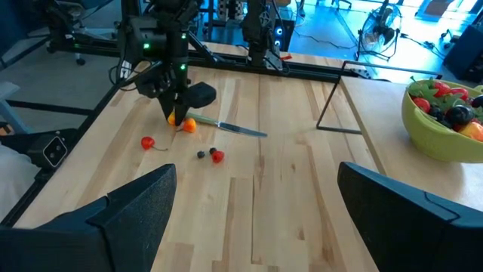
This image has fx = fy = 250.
For the green bowl located at x=445, y=144 to come early in a sideways sweep across the picture, which side should the sweep start on, right or left? -> Right
To blur out the part of the green bowl located at x=445, y=144 for privacy, which half of the image should I blur, left or right? -> Right
